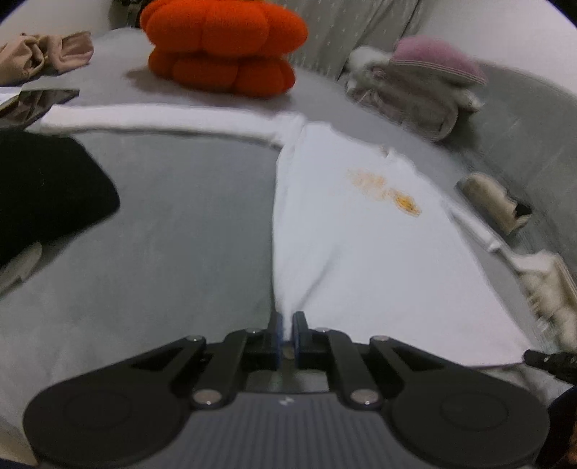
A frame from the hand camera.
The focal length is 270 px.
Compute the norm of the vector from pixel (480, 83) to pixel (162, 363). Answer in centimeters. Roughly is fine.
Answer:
115 cm
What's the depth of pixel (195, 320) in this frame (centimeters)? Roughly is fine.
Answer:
15 cm
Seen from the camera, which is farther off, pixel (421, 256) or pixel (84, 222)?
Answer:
pixel (421, 256)
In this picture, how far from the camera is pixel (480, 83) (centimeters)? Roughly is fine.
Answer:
64 cm
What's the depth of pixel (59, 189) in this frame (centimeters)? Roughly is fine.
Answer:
14 cm
